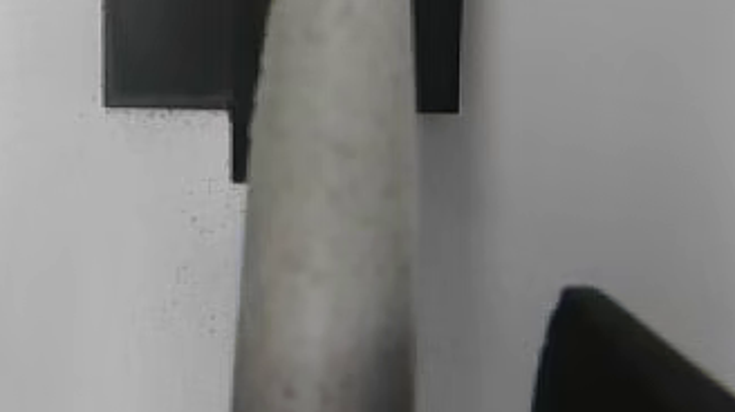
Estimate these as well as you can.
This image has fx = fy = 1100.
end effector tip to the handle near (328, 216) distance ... 30 mm
